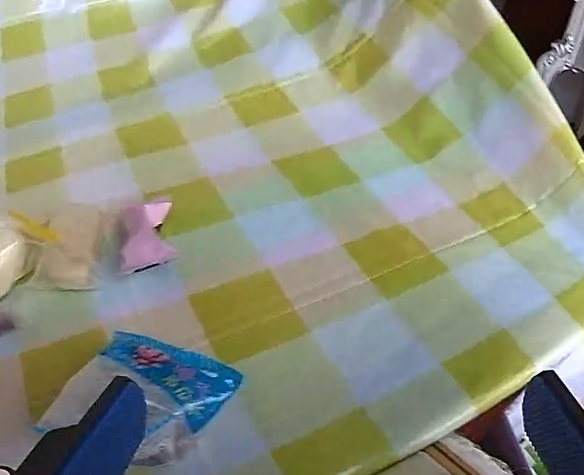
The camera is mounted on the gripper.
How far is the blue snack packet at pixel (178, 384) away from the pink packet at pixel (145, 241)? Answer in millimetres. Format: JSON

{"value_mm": 102}

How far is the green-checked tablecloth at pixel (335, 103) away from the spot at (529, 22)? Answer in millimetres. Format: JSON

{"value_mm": 1380}

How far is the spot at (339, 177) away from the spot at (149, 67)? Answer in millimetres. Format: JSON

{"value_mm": 261}

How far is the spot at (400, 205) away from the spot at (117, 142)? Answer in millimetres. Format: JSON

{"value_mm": 255}

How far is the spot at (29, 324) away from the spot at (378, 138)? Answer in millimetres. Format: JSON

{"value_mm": 325}

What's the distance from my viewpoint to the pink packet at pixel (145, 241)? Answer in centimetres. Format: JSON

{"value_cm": 28.1}

